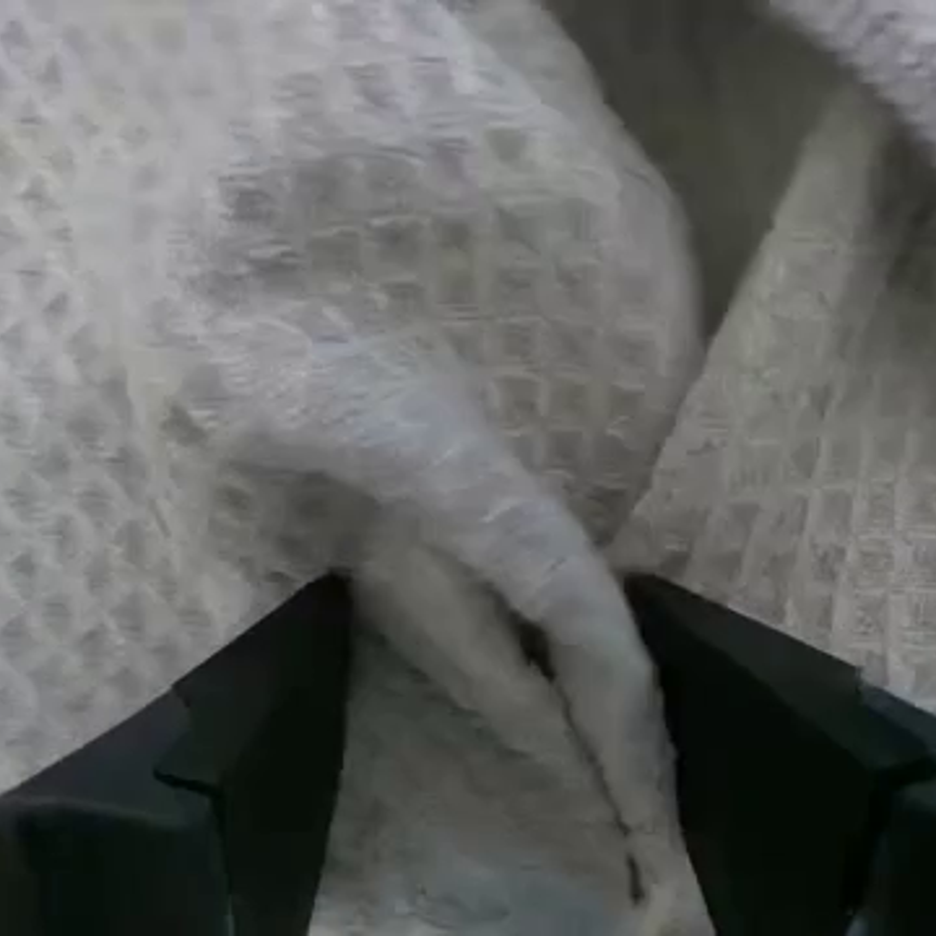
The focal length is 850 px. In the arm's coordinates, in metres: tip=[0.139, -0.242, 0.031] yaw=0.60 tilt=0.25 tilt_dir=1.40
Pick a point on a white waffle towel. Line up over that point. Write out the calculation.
White waffle towel: at (32, 391)
Spot straight below the gripper: (480, 623)
Gap right in the picture ≈ -0.057 m
Gap up in the picture ≈ 0.030 m
Picture right, in the arm's axes = (cos(yaw), sin(yaw)) = (cos(0.60), sin(0.60)) = (0.825, 0.565)
Picture up, in the arm's axes = (-sin(yaw), cos(yaw)) = (-0.565, 0.825)
Move = gap right * picture right + gap up * picture up = -0.057 * (0.825, 0.565) + 0.030 * (-0.565, 0.825) = (-0.064, -0.007) m
New position = tip + move = (0.139, -0.242) + (-0.064, -0.007) = (0.075, -0.249) m
Distance to move = sqrt((-0.064)^2 + (-0.007)^2) = 0.064 m
Lined up before moving (within 0.02 m)? 0.064 >= 0.02, so no
